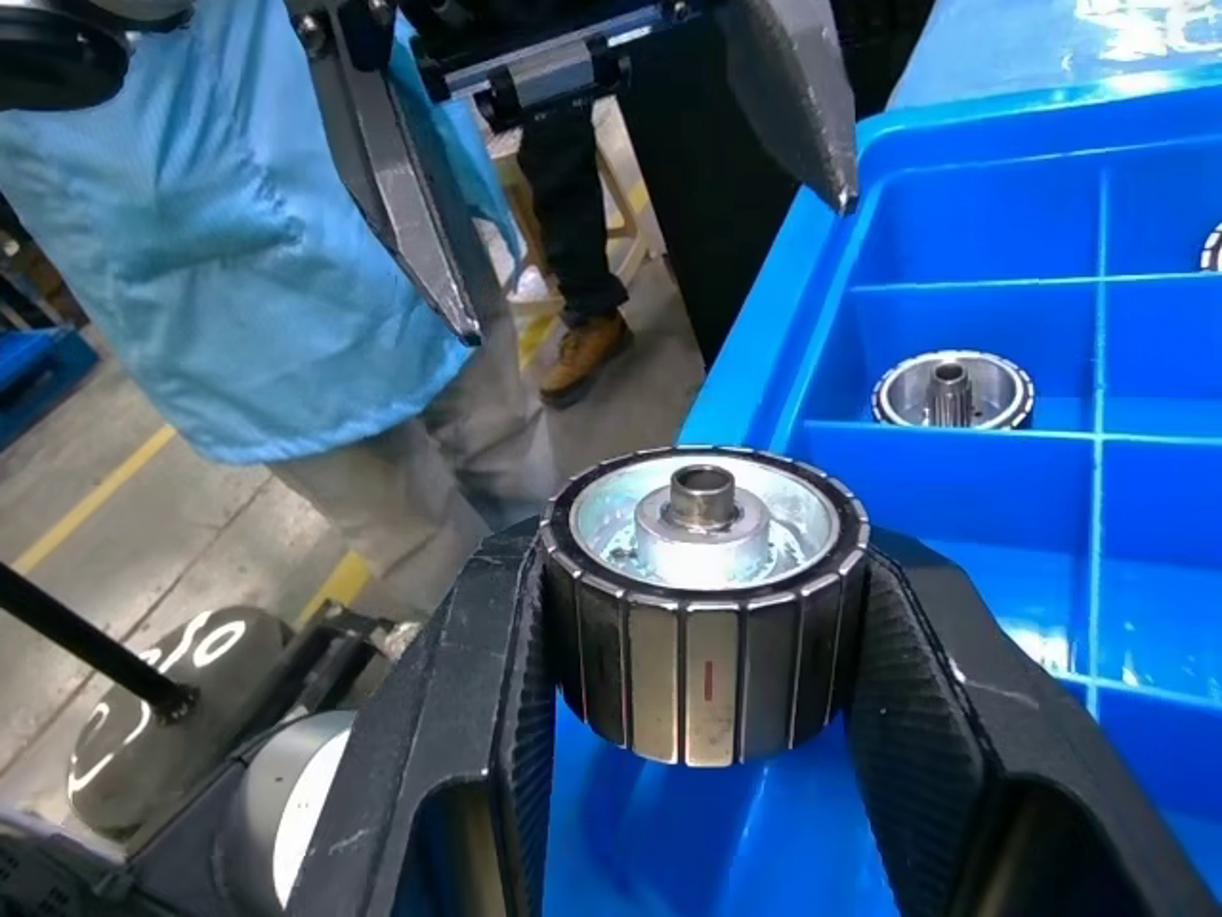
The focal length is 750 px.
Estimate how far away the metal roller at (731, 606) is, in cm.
8.0
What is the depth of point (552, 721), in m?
0.083
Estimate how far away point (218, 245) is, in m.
0.548
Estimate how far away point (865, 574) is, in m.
0.080
